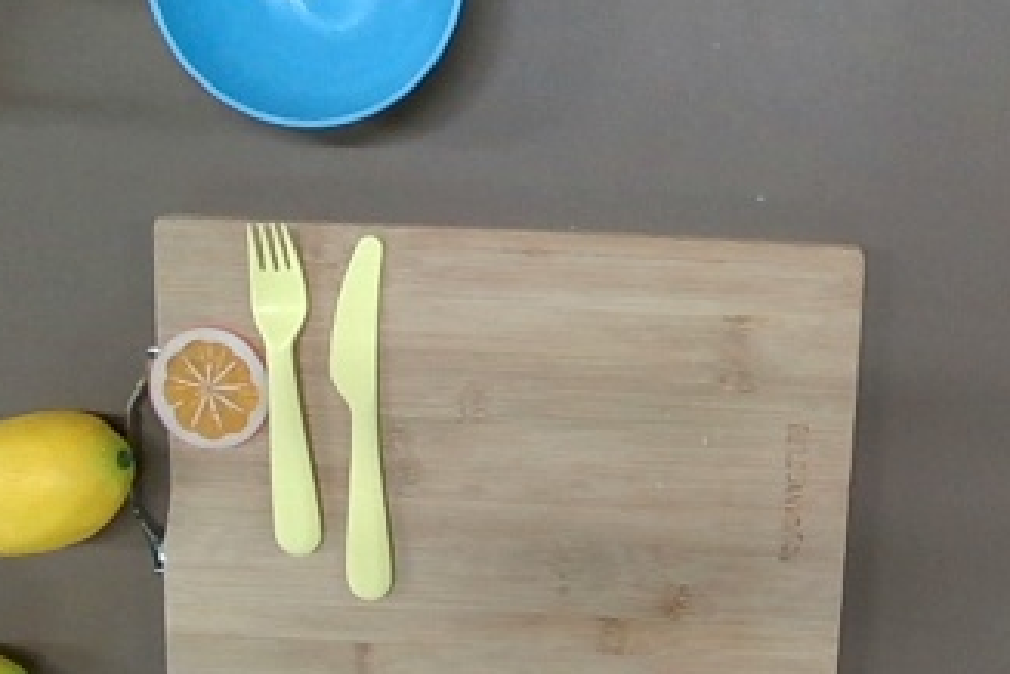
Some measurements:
<question>Give me the direct distance from the orange located at 208,378 to the wooden cutting board located at 619,415. No need to be exact.</question>
<answer>~19 cm</answer>
<question>the orange located at 208,378 how wide
No need to be exact.</question>
<answer>That'd be about 5 cm.</answer>
